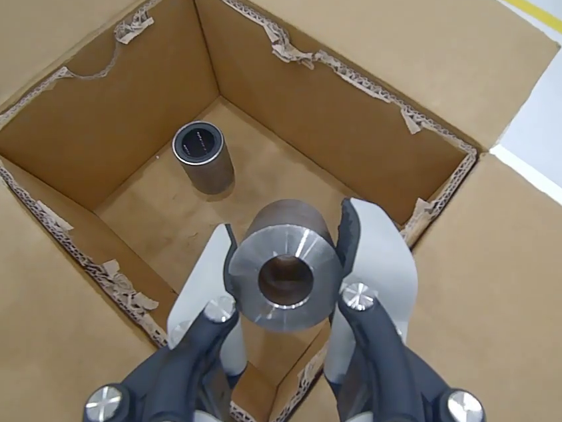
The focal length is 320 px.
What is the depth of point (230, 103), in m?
0.413
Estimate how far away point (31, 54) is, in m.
0.232
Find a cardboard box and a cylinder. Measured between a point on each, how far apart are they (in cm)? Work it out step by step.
Cardboard box: pixel (344, 65), depth ≈ 24.2 cm
Cylinder: pixel (199, 149), depth ≈ 34.0 cm
Gap across the image ≈ 14.7 cm
Depth gap = 34.0 - 24.2 = 9.8 cm
Total distance = √(gap across the image² + depth gap²) = √(14.7² + 9.8²) = 17.7 cm
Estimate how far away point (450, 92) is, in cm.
22.3
